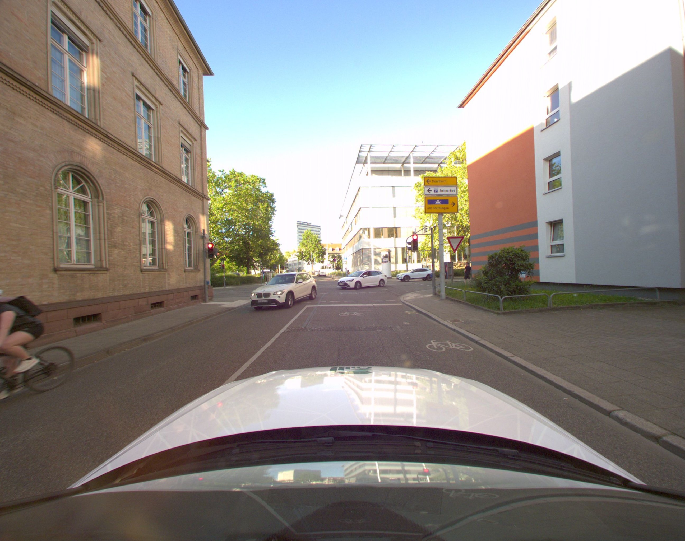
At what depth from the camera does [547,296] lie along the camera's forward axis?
303 inches

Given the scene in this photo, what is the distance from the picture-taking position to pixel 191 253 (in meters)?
13.6

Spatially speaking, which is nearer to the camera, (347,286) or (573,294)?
(573,294)

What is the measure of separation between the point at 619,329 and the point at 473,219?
41.4ft

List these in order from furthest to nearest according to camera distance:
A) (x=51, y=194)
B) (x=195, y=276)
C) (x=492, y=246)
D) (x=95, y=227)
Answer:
1. (x=492, y=246)
2. (x=195, y=276)
3. (x=95, y=227)
4. (x=51, y=194)

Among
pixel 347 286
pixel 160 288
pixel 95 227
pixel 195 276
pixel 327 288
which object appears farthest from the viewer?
pixel 327 288

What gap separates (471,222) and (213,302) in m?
16.6

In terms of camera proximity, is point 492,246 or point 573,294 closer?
point 573,294

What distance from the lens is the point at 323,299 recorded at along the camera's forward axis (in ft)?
44.0

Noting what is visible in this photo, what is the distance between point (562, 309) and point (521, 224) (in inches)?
266

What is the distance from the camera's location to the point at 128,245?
28.9 ft

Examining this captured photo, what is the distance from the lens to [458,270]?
36.5 metres

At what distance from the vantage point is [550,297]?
7643 millimetres

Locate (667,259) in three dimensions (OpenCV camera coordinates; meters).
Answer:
(9.27, -0.27, 7.43)

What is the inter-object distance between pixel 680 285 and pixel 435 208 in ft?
24.5

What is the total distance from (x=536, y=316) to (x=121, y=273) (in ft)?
41.9

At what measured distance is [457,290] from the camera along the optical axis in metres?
11.8

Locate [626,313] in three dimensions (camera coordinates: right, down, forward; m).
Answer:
(7.10, 1.12, 6.52)

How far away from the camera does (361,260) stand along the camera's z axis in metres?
49.5

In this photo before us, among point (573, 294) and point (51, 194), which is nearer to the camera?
point (51, 194)

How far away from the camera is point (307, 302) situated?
41.4ft

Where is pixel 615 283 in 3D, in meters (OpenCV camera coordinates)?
(9.21, 0.50, 8.79)

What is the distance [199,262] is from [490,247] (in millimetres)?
16619
